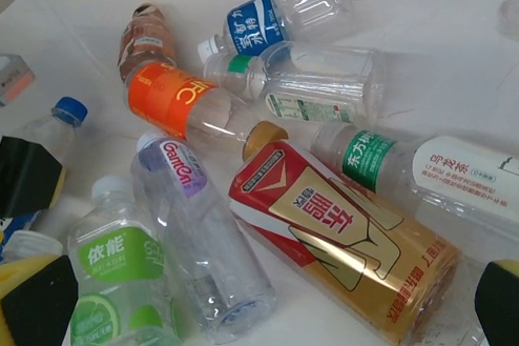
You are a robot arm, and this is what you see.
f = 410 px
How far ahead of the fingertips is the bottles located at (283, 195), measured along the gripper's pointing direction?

14.1 centimetres

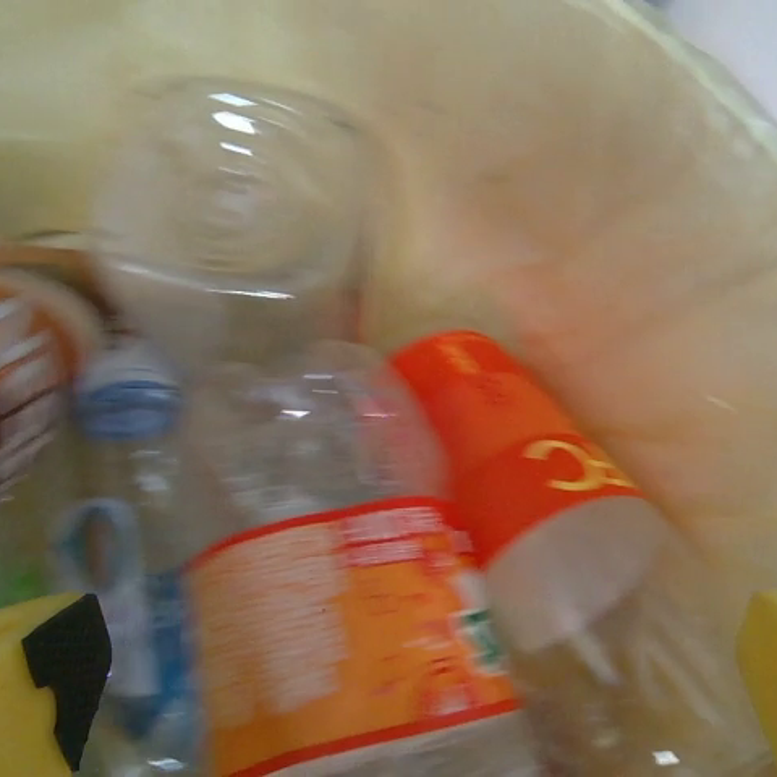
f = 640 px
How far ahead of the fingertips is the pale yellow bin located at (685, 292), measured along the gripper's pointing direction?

8.1 centimetres

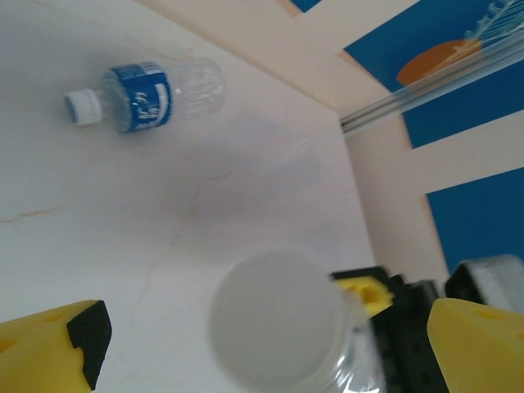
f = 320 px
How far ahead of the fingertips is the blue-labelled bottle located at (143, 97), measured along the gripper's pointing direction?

24.3 centimetres

